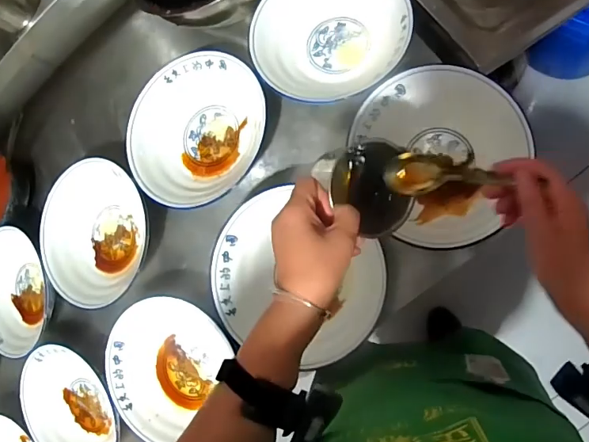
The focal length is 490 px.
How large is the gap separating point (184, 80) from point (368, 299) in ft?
1.520

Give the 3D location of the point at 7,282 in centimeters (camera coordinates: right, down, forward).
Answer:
(-61.9, 12.6, 90.5)

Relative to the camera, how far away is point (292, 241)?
1.425 ft

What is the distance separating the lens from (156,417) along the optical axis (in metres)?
0.740

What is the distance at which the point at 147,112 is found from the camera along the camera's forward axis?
30.63 inches

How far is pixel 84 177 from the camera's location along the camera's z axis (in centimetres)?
82.2

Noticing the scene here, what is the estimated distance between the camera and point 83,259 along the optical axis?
827mm

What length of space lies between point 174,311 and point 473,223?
53.5 cm

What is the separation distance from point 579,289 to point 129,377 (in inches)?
27.02

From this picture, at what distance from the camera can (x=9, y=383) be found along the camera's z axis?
920 millimetres

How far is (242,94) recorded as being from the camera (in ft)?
2.572

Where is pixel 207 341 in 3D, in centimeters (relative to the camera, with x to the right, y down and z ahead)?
(-15.0, 20.0, 79.4)

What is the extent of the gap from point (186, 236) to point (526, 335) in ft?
3.282

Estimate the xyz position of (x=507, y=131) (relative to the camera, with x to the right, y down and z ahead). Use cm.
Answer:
(32.4, -14.0, 68.9)

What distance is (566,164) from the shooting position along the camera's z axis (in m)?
1.319

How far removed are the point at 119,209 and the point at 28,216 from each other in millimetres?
222

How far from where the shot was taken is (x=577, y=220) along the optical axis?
1.156ft
